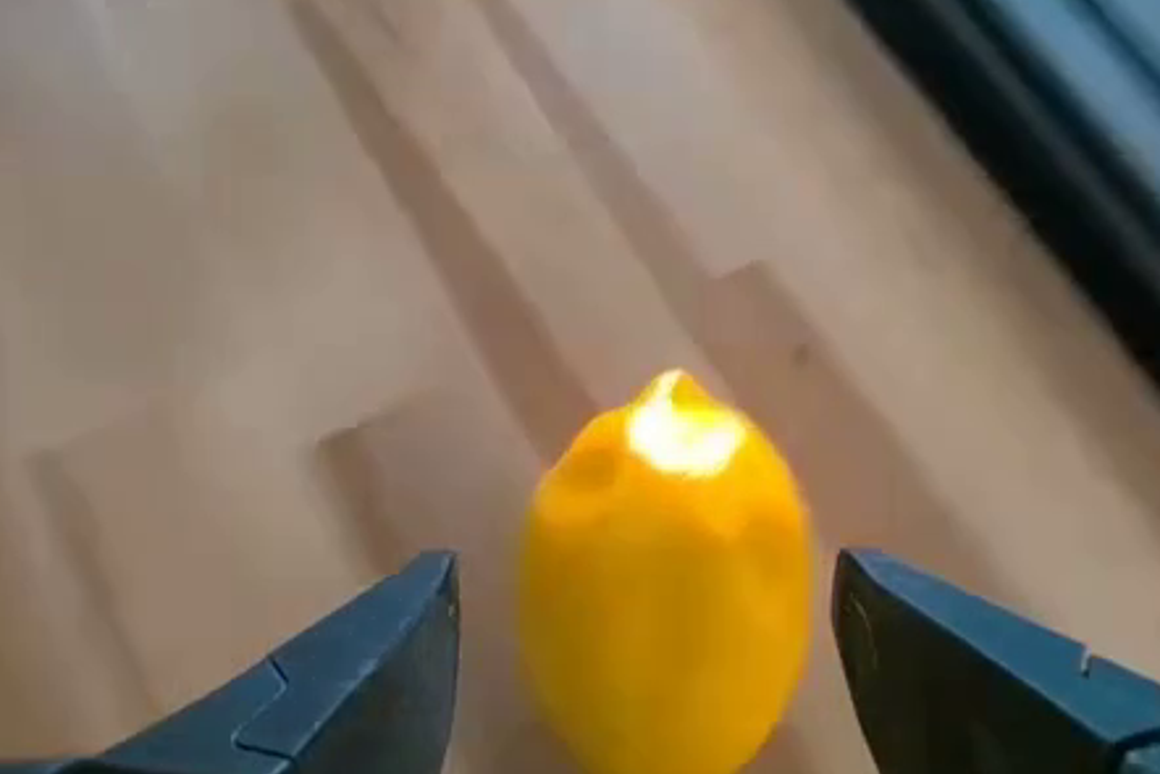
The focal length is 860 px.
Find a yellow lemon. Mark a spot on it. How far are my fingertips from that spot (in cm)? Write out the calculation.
Where the fingertips would meet: pixel (665, 586), depth ≈ 10.9 cm
Yellow lemon: pixel (662, 560), depth ≈ 13.2 cm
Forward = object depth - fingertip depth = 13.2 - 10.9 = 2.3 cm
Right of the fingertips ≈ 0.2 cm
Down from the fingertips ≈ 0.0 cm
Straight-line distance = √(forward² + right² + down²) = √(2.3² + 0.2² + 0.0²) = 2.3 cm
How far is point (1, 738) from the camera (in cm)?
15.1
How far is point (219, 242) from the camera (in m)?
0.189
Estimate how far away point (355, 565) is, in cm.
16.9
